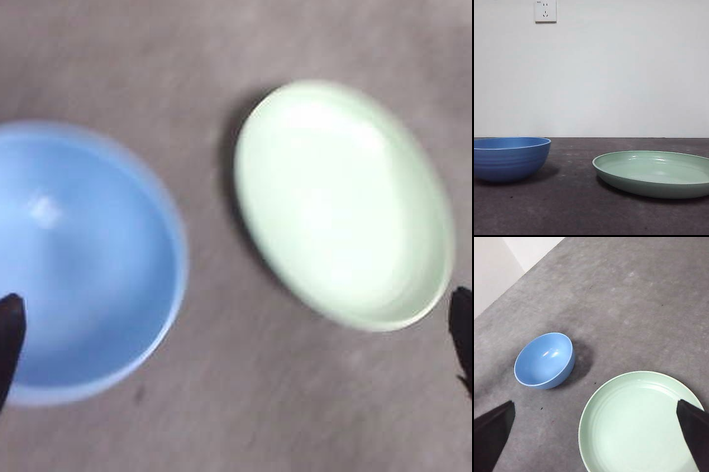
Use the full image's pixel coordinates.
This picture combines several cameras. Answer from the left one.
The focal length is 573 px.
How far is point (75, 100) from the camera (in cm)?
38.5
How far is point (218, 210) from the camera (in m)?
0.402
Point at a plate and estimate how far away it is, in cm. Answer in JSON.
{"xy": [344, 199], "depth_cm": 45.8}
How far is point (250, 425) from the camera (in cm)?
34.6
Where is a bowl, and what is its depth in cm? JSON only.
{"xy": [34, 258], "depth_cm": 33.0}
